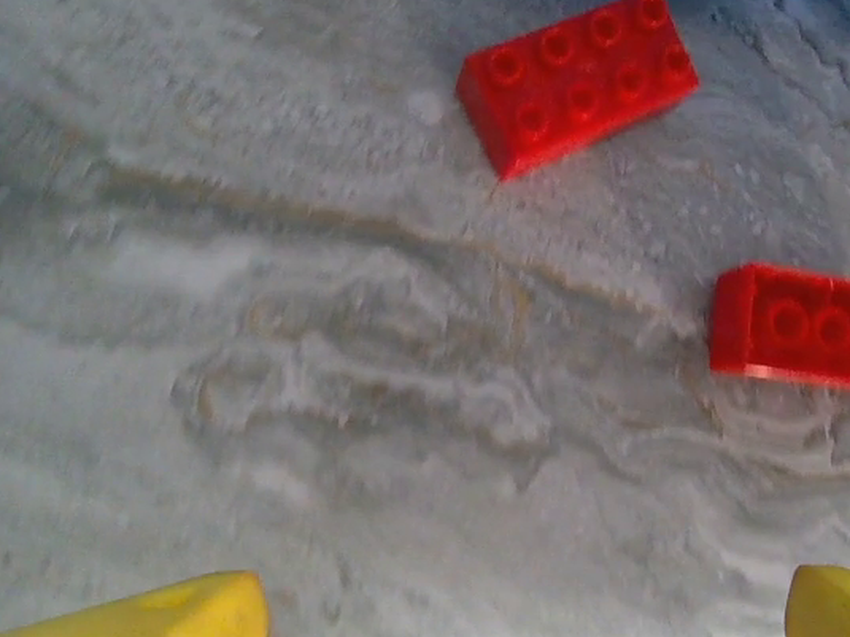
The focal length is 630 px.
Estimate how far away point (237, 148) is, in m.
0.171
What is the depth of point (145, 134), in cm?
16.6
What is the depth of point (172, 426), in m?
0.165
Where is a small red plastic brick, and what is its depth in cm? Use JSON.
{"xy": [564, 84], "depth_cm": 17.2}
